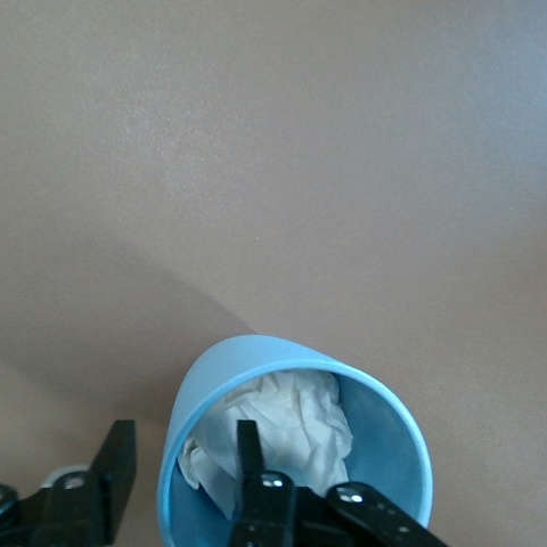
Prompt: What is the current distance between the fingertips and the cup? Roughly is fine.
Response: 3in

